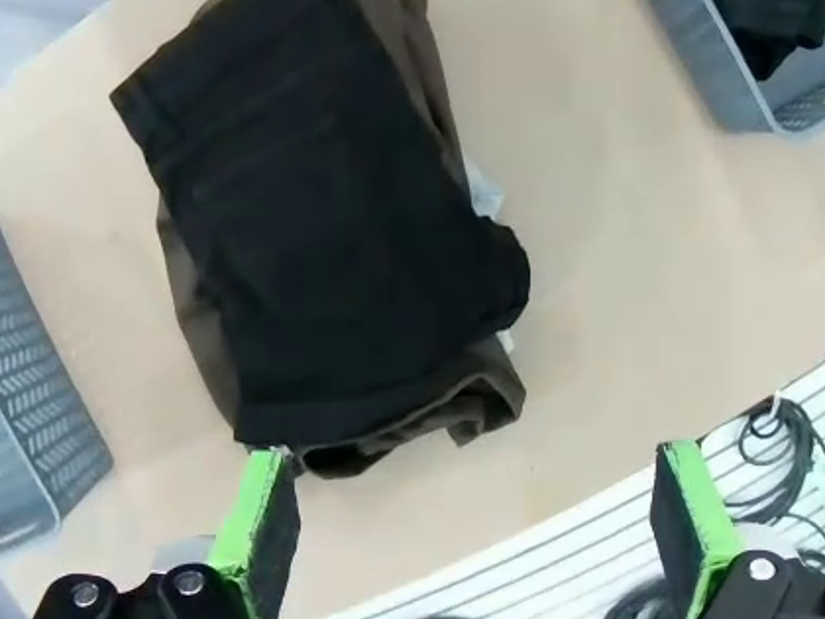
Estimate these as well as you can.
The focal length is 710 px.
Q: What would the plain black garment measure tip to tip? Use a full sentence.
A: The longest measurement of the plain black garment is around 312 mm.
